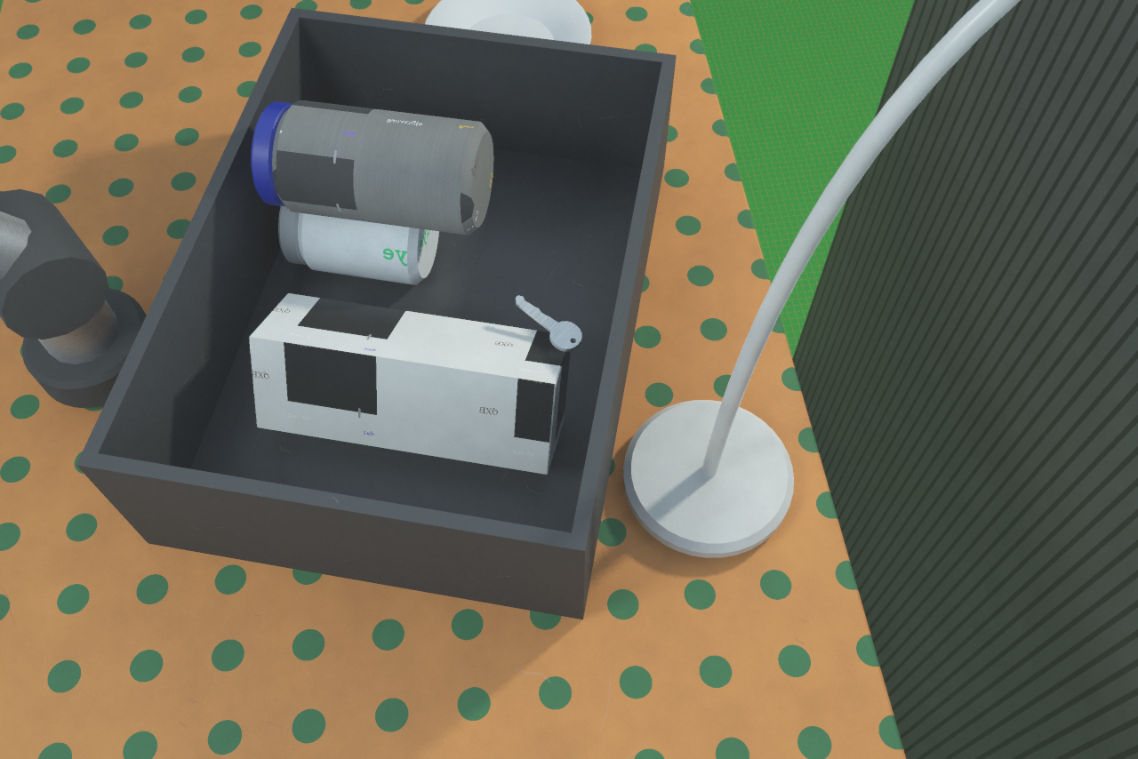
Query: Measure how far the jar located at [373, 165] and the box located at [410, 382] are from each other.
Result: Looks like 146 millimeters.
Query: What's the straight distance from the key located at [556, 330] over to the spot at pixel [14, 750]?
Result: roughly 426 millimeters
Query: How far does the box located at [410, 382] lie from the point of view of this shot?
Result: Roughly 678 millimeters from the viewpoint.
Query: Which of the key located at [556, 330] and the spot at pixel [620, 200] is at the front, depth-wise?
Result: The key located at [556, 330], it seems.
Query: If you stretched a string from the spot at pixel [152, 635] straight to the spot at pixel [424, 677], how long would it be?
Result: That's roughly 180 millimeters.
